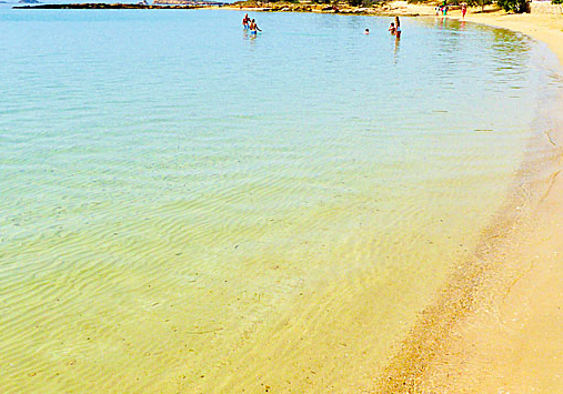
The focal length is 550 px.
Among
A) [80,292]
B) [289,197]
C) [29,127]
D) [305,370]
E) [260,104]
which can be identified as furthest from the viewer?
[260,104]

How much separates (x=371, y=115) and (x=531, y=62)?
56.4 feet

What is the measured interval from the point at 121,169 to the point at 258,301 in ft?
18.0

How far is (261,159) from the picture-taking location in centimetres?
1088

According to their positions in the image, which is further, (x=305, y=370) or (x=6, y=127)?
(x=6, y=127)

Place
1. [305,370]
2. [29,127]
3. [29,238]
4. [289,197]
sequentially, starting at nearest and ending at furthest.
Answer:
[305,370], [29,238], [289,197], [29,127]

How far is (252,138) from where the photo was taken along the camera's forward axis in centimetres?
1263

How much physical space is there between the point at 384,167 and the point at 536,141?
13.4 ft

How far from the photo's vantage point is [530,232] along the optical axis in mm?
7216

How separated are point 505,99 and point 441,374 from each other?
1476cm

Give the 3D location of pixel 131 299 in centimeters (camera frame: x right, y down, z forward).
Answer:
(-156, 106, 589)

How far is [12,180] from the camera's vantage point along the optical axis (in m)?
9.66

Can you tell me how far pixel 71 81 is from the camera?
22.6 meters

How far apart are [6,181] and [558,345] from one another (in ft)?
28.6

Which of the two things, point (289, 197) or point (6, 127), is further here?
point (6, 127)

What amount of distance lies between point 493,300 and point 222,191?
475 cm

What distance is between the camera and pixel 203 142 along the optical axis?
12.2 m

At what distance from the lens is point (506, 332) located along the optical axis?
5.02 metres

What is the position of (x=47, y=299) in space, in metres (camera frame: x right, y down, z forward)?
(-2.44, 1.06, 5.91)

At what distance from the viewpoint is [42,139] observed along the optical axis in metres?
12.6

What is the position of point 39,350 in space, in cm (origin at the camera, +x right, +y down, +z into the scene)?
(-216, 136, 511)

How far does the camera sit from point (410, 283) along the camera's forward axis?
6.06 metres
